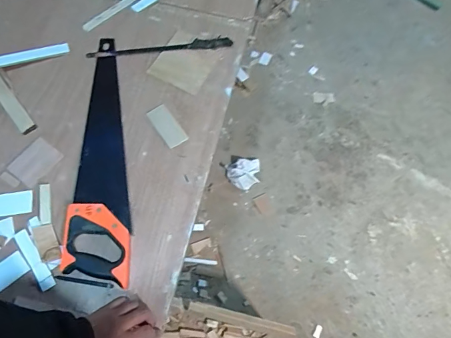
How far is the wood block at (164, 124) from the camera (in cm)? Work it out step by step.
Edge pixels: (153, 108), (180, 144)
Actual size ~ 9.2 cm
Apparent size = sqrt((180 - 153)**2 + (144 - 108)**2) = 45 px
Focal length ~ 390 px
Depth = focal length * actual size / apparent size = 390 * 9.2 / 45 = 79.7 cm
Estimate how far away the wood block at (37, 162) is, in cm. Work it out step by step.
Edge pixels: (52, 146), (18, 180)
Actual size ~ 9.4 cm
Apparent size = sqrt((52 - 18)**2 + (180 - 146)**2) = 48 px
Depth = focal length * actual size / apparent size = 390 * 9.4 / 48 = 76.4 cm
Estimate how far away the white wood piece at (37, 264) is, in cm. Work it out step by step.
Edge pixels: (18, 232), (50, 288)
Actual size ~ 11.4 cm
Apparent size = sqrt((50 - 18)**2 + (288 - 232)**2) = 64 px
Depth = focal length * actual size / apparent size = 390 * 11.4 / 64 = 69.5 cm
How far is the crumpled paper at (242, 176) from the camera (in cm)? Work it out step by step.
Edge pixels: (225, 171), (260, 171)
Actual size ~ 13.8 cm
Apparent size = 260 - 225 = 35 px
Depth = focal length * actual size / apparent size = 390 * 13.8 / 35 = 153.8 cm
